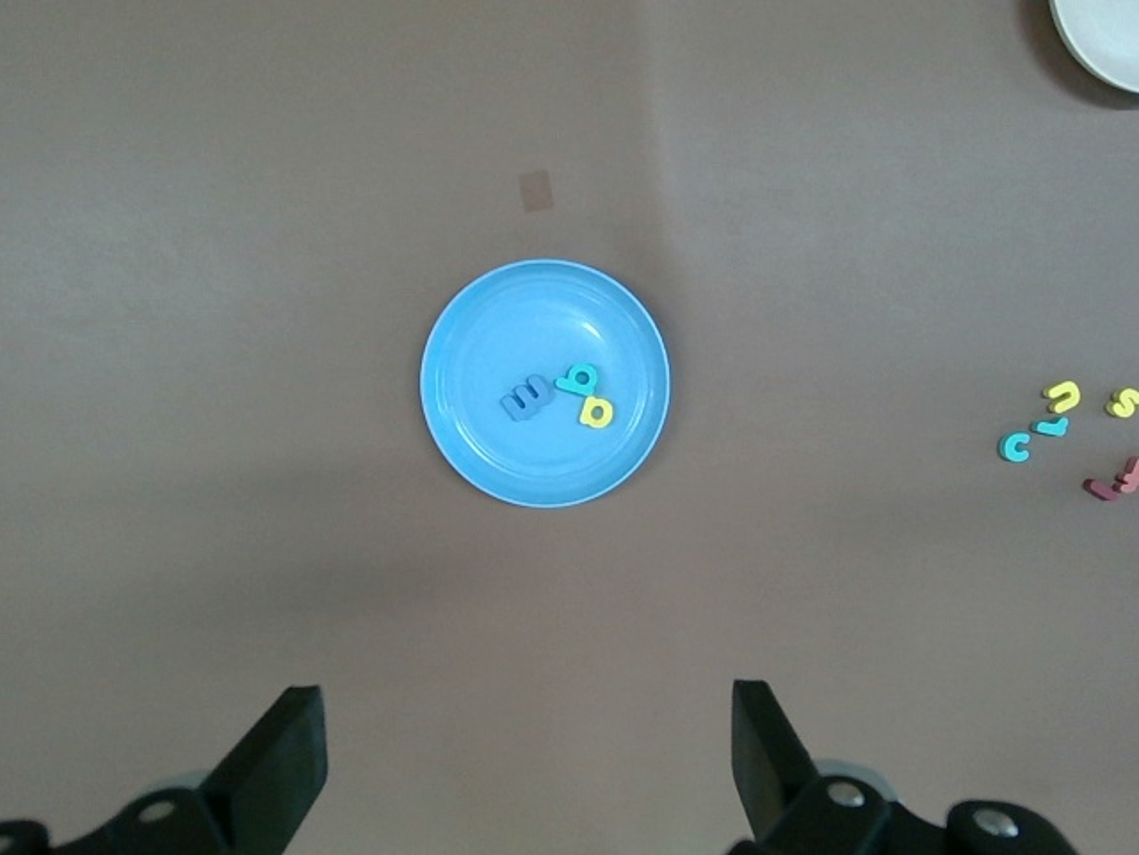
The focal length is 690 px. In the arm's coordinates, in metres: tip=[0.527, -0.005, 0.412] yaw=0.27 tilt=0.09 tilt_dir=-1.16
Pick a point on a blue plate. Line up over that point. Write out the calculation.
Blue plate: at (543, 316)
Going straight down, the gripper lands at: (556, 424)
Gap right in the image: about -0.008 m
Gap up in the image: about 0.089 m
Image right, in the arm's axes = (cos(yaw), sin(yaw)) = (cos(0.27), sin(0.27)) = (0.964, 0.267)
Image up, in the arm's axes = (-sin(yaw), cos(yaw)) = (-0.267, 0.964)
Move = gap right * image right + gap up * image up = -0.008 * (0.964, 0.267) + 0.089 * (-0.267, 0.964) = (-0.031, 0.084) m
Target = tip + move = (0.527, -0.005) + (-0.031, 0.084) = (0.496, 0.079) m
Length of the move = sqrt((-0.031)^2 + 0.084^2) = 0.090 m
Lined up already (within 0.02 m)? 0.090 >= 0.02, so no
